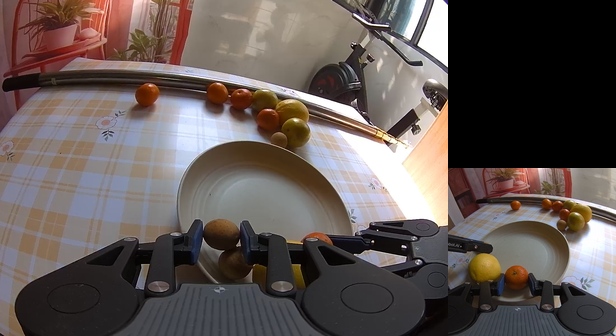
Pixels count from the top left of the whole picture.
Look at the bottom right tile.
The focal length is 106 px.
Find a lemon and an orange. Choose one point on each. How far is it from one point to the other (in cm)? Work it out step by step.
Lemon: at (484, 267), depth ≈ 13.2 cm
Orange: at (516, 277), depth ≈ 12.9 cm
Difference across the image ≈ 4.3 cm
Depth difference = 13.2 - 12.9 = 0.3 cm
Distance = sqrt(difference across the image^2 + depth difference^2) = sqrt(4.3^2 + 0.3^2) = 4.3 cm
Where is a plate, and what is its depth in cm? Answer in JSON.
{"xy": [566, 243], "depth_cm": 17.9}
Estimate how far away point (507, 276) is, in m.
0.133
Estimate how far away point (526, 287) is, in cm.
13.9
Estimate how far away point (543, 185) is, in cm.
87.7
